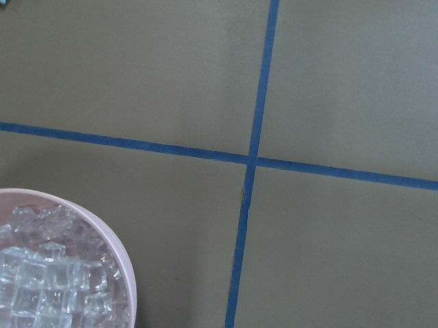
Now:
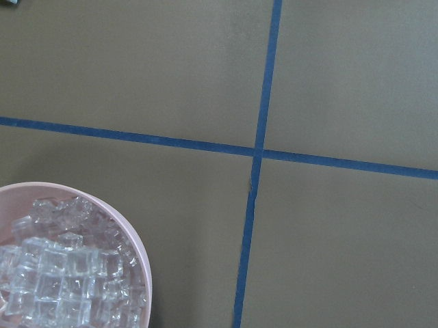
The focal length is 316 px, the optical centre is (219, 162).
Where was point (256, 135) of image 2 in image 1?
[251, 142]
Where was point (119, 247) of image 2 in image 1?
[103, 259]
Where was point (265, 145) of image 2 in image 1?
[260, 153]
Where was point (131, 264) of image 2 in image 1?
[114, 277]
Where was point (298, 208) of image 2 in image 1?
[293, 218]
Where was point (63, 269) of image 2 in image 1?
[42, 281]
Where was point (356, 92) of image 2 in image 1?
[354, 99]
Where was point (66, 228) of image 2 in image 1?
[48, 237]
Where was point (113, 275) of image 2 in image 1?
[97, 288]
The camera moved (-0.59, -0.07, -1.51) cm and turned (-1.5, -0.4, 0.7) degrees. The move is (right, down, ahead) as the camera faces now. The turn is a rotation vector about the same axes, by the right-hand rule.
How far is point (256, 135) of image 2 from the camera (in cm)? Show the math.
In image 1: (251, 142)
Lens distortion: small
Corrected for the turn = (251, 142) rotated by (1.5, 0.4, -0.7) degrees = (253, 133)
Disparity in x = 253 - 256 = -3 px, too small to triangulate
Estimated depth: about 36.7 cm
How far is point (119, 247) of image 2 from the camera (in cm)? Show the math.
In image 1: (103, 259)
Lens distortion: small
Corrected for the turn = (103, 259) rotated by (1.5, 0.4, -0.7) degrees = (108, 251)
Disparity in x = 108 - 119 = -11 px
Pixels from centre = 108 - 219 = -111 px
Depth = (focal length * move right - pixels from centre * move ahead) / disparity = (316 * (-0.59) - (-111) * (-1.51)) / (-11) = (-186.44 - 167.61) / (-11) = -354.05 / (-11) = 32.2 cm
